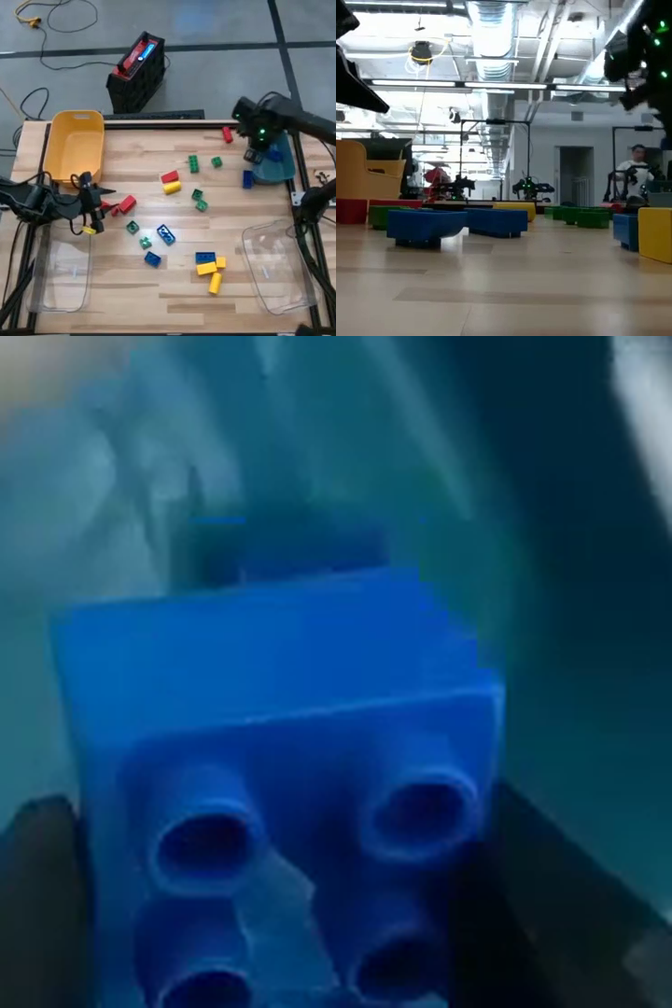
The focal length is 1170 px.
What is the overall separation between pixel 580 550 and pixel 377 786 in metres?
0.173

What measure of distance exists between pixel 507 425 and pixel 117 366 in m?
0.079

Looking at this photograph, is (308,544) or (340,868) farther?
(308,544)

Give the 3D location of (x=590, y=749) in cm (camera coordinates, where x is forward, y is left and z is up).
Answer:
(25.1, -4.9, -1.6)

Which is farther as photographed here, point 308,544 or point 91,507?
point 308,544

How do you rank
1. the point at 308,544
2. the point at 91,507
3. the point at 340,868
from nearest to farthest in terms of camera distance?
the point at 340,868, the point at 91,507, the point at 308,544

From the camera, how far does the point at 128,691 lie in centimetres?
8.8

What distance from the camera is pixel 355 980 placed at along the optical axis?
0.294 ft

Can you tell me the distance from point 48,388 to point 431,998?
0.561ft

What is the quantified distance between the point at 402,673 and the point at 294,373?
15.7cm

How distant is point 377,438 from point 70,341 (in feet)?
0.222

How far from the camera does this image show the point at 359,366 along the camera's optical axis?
240 millimetres

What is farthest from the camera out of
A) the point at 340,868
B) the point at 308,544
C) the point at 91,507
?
the point at 308,544

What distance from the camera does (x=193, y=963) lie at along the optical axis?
0.293 feet

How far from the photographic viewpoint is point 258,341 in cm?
23.0

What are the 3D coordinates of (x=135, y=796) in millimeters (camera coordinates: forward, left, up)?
(86, 15, -9)

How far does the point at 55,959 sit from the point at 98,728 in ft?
0.060

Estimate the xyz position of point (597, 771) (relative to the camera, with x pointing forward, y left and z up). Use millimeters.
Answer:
(248, -50, -20)

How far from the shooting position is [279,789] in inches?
3.50

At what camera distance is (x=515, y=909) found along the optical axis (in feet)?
0.267

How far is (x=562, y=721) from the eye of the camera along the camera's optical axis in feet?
0.844

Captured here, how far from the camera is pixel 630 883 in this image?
0.767 ft
